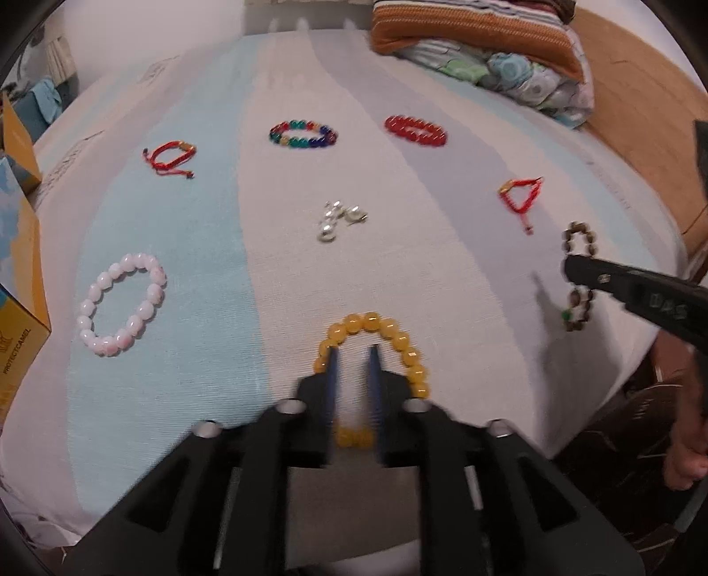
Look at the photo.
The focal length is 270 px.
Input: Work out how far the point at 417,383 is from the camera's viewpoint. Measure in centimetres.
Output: 12.9 cm or so.
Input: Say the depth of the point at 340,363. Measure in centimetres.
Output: Roughly 13.5 cm.
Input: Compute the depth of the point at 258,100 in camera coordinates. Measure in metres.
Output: I'd estimate 0.304 m.
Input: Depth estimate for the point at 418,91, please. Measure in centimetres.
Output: Close to 40.8 cm.
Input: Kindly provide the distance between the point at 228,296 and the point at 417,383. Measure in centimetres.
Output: Close to 11.4 cm.
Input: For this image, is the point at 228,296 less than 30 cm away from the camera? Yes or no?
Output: Yes
